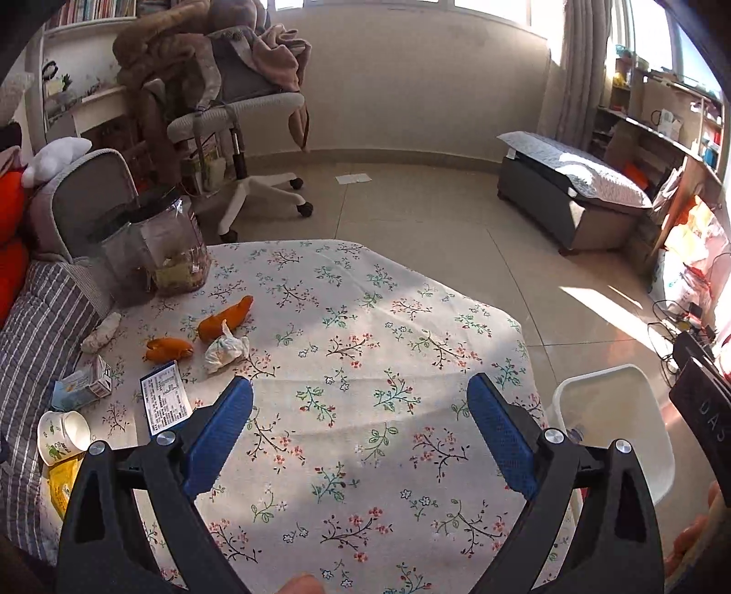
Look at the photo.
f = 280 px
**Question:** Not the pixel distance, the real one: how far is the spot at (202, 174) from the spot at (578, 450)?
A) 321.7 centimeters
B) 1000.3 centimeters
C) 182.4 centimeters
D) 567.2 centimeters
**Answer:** C) 182.4 centimeters

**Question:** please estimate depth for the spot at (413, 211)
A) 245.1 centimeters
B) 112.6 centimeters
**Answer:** B) 112.6 centimeters

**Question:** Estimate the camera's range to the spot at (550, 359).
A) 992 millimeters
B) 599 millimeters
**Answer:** B) 599 millimeters

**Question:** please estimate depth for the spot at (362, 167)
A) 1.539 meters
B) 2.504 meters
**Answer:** A) 1.539 meters

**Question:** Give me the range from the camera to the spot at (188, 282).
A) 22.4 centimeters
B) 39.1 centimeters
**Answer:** B) 39.1 centimeters

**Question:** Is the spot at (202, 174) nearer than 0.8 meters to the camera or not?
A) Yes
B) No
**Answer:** B) No

